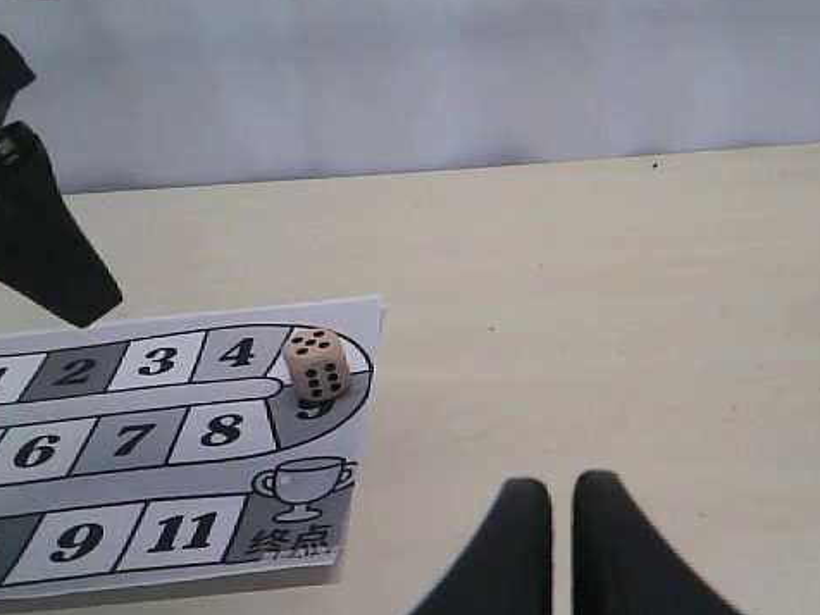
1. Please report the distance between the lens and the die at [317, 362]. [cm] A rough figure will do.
It's 43 cm away.
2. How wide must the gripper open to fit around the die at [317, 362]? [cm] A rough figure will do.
It measures about 3 cm.
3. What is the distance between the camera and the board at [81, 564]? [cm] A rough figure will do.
Depth: 36 cm.
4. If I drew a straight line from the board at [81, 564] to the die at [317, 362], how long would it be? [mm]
roughly 135 mm
